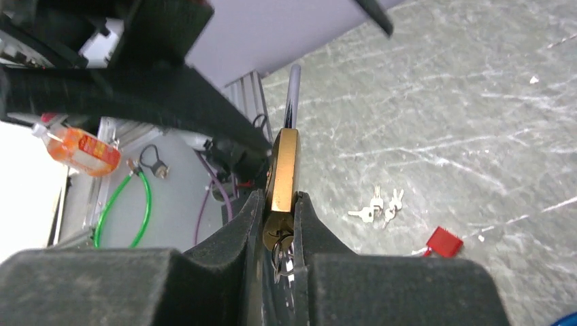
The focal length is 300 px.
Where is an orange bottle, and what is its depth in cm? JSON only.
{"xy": [75, 147], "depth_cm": 73.4}
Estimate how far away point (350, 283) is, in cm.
3.1
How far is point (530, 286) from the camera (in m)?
0.333
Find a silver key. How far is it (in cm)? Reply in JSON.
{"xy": [365, 213], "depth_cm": 45.7}
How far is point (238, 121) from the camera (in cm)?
17.5
